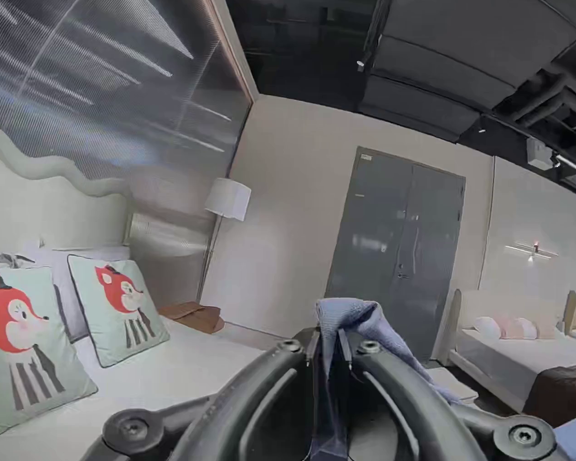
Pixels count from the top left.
Q: Depth of the spot at pixel x=252, y=92 from the viewer?
A: 2.81 metres
Q: Depth of the spot at pixel x=528, y=396 from the viewer?
A: 1.02 metres
Q: Depth of the spot at pixel x=487, y=131 from the viewer?
A: 2.67 metres
